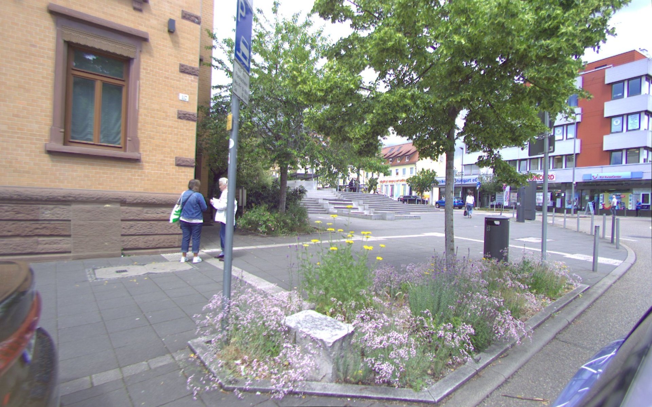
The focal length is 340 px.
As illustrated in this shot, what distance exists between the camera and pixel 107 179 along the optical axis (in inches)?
281

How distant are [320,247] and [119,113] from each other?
5.56 m

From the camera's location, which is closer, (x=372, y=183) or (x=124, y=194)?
(x=124, y=194)

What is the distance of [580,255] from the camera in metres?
8.62

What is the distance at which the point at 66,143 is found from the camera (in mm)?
6763

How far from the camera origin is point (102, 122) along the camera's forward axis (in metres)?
7.39

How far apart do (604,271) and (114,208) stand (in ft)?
33.6

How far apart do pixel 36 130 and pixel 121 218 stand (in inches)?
85.5

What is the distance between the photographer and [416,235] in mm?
11584

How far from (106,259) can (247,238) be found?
376 centimetres

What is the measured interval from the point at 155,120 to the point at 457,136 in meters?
6.43

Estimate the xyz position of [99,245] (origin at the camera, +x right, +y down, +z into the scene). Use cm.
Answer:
(-469, 93, 713)

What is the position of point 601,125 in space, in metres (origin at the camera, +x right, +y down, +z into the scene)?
(31.62, -8.09, 38.02)

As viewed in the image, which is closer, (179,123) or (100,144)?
(100,144)

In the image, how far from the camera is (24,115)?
6.31m

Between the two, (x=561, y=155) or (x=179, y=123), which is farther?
(x=561, y=155)

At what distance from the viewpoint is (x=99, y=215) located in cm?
723

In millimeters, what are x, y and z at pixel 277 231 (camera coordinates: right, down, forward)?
(-1403, 994, 10795)

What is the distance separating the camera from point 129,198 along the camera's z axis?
727 cm

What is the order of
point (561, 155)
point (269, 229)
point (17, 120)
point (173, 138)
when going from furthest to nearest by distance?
point (561, 155)
point (269, 229)
point (173, 138)
point (17, 120)

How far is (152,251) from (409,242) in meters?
6.72

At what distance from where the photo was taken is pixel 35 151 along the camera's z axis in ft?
21.1

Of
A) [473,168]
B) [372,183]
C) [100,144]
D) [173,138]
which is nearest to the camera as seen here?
[100,144]
